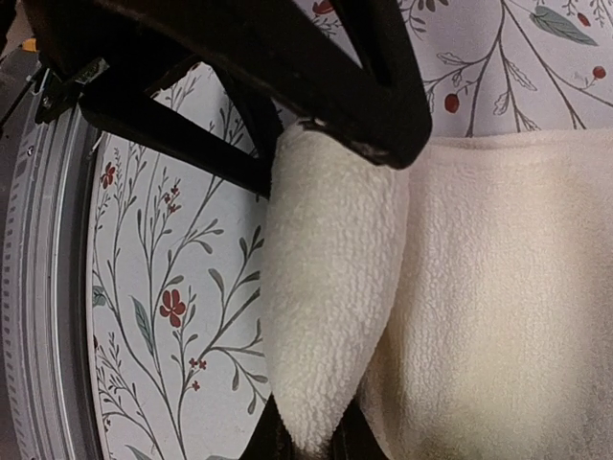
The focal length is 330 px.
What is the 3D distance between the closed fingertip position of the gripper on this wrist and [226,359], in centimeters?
4.3

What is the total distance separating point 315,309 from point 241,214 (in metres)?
0.07

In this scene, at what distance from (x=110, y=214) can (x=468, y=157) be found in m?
0.17

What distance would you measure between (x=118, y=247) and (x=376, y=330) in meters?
0.14

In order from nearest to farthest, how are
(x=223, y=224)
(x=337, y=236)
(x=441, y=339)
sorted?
1. (x=337, y=236)
2. (x=441, y=339)
3. (x=223, y=224)

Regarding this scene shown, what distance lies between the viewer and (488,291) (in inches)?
3.49

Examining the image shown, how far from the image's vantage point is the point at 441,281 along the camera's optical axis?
93 millimetres

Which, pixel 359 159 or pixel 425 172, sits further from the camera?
pixel 425 172

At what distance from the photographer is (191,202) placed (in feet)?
0.45

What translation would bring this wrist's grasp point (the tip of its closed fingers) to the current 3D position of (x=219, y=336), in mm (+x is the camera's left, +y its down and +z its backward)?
(37, -9, -29)

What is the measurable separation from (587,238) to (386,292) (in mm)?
73

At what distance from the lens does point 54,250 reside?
17.7 centimetres

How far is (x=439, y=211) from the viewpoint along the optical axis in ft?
0.32

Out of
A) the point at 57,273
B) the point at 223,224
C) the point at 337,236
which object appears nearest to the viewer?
the point at 337,236

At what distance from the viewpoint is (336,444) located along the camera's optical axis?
0.06 meters

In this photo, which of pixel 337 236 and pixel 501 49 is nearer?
pixel 337 236

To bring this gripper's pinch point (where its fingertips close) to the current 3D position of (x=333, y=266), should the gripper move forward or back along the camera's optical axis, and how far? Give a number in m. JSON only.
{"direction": "back", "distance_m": 0.024}

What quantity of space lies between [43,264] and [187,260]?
14.6 cm

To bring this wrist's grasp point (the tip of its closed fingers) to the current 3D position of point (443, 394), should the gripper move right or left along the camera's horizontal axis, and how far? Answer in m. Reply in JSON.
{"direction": "right", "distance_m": 0.041}

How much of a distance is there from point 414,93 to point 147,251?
0.13 m

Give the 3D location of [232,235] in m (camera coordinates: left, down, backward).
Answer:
(0.030, 0.003, -0.128)

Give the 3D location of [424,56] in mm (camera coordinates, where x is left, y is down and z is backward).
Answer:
(-47, -69, -113)

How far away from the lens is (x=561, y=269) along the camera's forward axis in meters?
0.08

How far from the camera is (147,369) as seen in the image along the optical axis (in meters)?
0.13

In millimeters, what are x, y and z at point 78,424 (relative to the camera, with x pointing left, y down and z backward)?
(159, 136, -158)

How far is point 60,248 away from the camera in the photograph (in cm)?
17.7

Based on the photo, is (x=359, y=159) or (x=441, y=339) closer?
(x=359, y=159)
